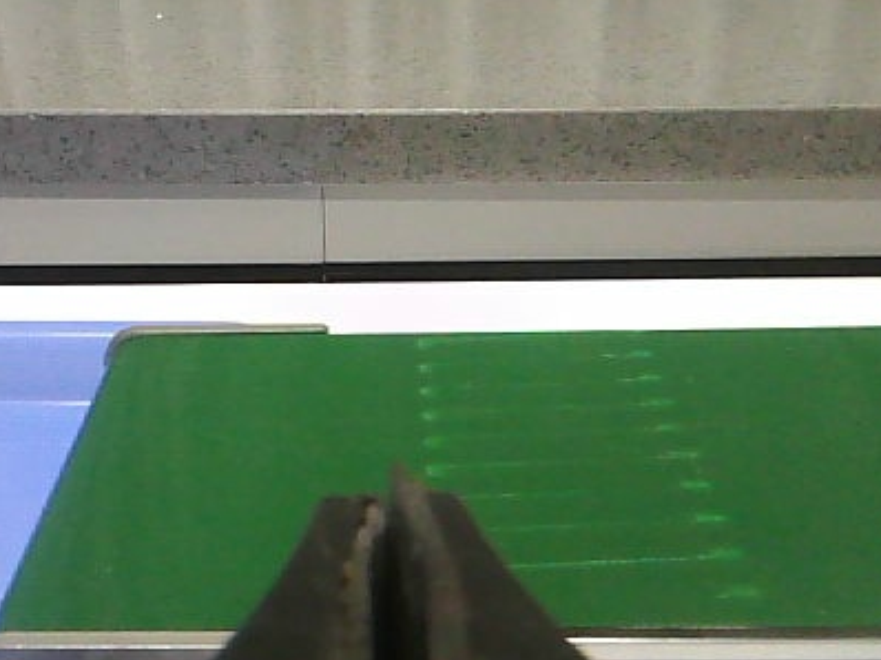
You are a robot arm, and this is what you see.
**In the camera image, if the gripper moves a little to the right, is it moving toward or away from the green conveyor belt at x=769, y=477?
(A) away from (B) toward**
(B) toward

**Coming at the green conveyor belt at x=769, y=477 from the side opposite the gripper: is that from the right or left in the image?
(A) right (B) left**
(A) right

